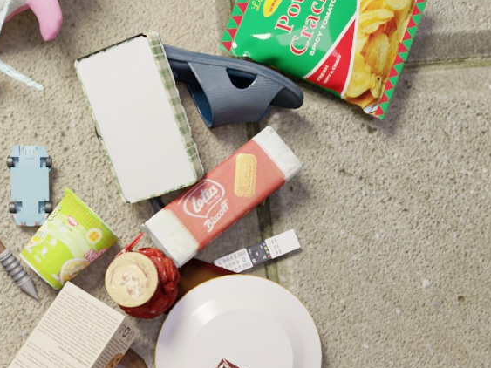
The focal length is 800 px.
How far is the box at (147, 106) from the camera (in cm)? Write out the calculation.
Edge pixels: (114, 44), (165, 194)
Actual size ≈ 20.7 cm
Apparent size = √((165 - 114)² + (194 - 44)²) = 158 px
Distance from the camera = focal length · actual size / apparent size = 800 · 20.7 / 158 = 104.8 cm
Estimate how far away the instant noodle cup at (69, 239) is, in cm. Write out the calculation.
Edge pixels: (94, 212), (35, 272)
Actual size ≈ 11.1 cm
Apparent size = √((94 - 35)² + (272 - 212)²) = 84 px
Distance from the camera = focal length · actual size / apparent size = 800 · 11.1 / 84 = 105.7 cm
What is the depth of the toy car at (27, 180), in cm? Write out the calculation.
Edge pixels: (29, 145), (29, 226)
Actual size ≈ 10.9 cm
Apparent size = 226 - 145 = 81 px
Distance from the camera = focal length · actual size / apparent size = 800 · 10.9 / 81 = 107.7 cm
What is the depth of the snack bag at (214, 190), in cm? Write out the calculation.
Edge pixels: (158, 248), (287, 144)
Actual size ≈ 22.4 cm
Apparent size = √((287 - 158)² + (248 - 144)²) = 166 px
Distance from the camera = focal length · actual size / apparent size = 800 · 22.4 / 166 = 108.0 cm
